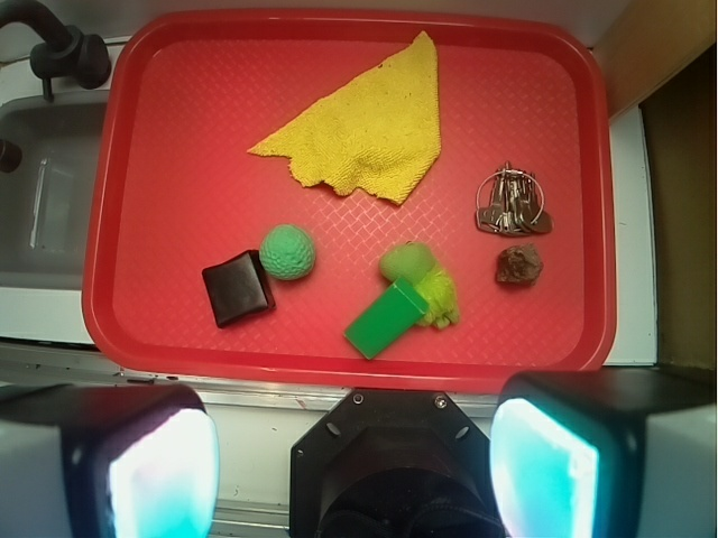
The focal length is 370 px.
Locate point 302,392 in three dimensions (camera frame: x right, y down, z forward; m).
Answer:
(-0.032, 0.098, 0.304)

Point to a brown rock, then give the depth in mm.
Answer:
(519, 265), 283 mm

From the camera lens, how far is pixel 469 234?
0.30 metres

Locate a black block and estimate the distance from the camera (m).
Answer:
(238, 288), 0.289 m

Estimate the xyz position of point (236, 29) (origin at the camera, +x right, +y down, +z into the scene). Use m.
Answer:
(-0.093, -0.218, 0.316)

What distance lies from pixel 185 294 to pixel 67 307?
0.394 ft

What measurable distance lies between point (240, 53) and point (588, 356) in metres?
0.39

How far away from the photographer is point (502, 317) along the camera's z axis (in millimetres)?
298

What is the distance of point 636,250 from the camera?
304mm

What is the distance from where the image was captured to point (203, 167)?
0.32m

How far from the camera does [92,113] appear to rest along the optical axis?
1.097 feet

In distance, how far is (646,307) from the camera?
0.983ft

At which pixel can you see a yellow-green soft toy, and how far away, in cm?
(408, 263), 27.9 cm

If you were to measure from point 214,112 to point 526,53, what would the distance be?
0.28 metres

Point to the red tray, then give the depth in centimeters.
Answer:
[169, 135], 31.8 centimeters

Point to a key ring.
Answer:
(512, 205)

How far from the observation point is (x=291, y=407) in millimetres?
303

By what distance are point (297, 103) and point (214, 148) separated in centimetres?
8.2

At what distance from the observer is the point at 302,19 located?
309mm

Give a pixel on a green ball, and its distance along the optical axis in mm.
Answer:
[290,250], 279 mm
